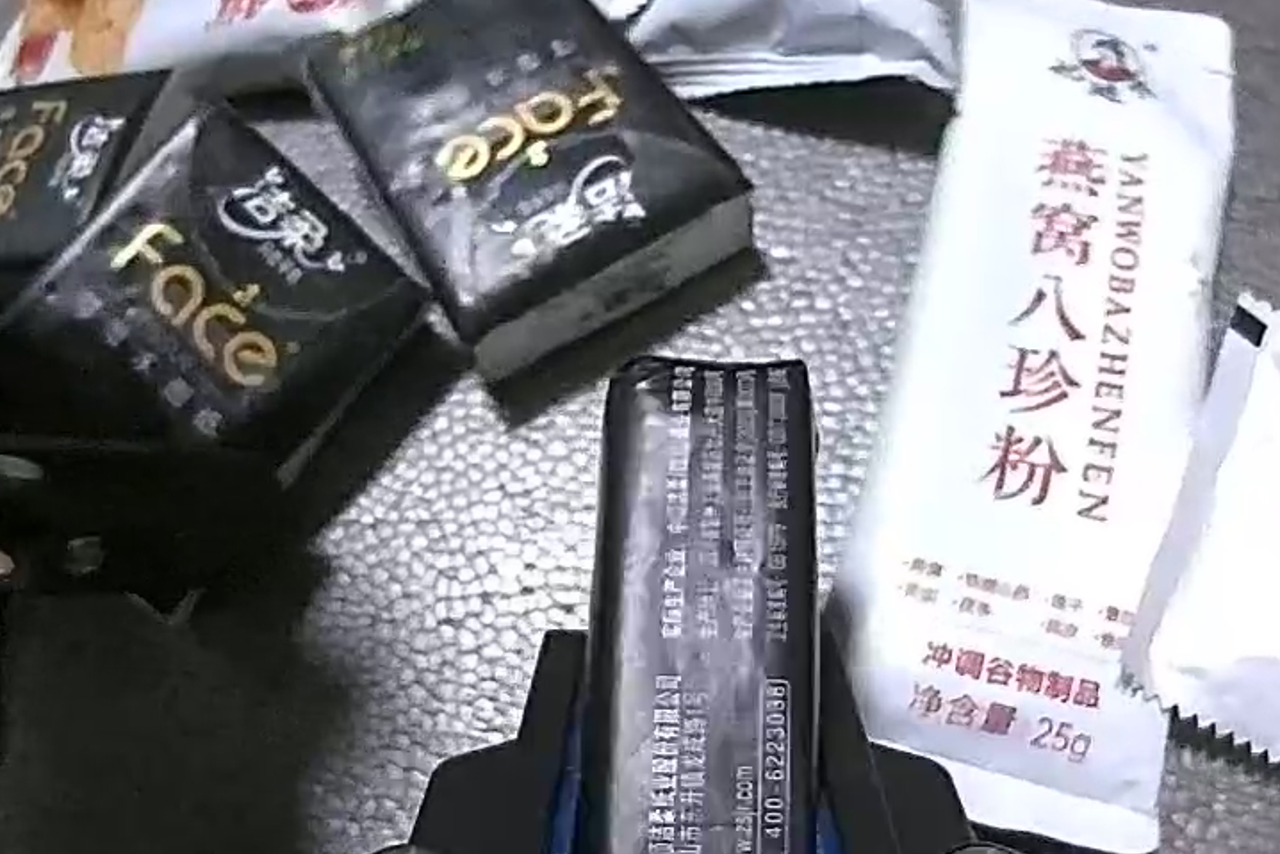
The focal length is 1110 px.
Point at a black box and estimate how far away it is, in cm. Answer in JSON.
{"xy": [548, 177], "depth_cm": 16.4}
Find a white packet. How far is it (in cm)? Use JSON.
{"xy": [1052, 346], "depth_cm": 15.5}
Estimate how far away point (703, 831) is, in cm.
9.2
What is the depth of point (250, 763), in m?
0.15
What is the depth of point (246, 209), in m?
0.16
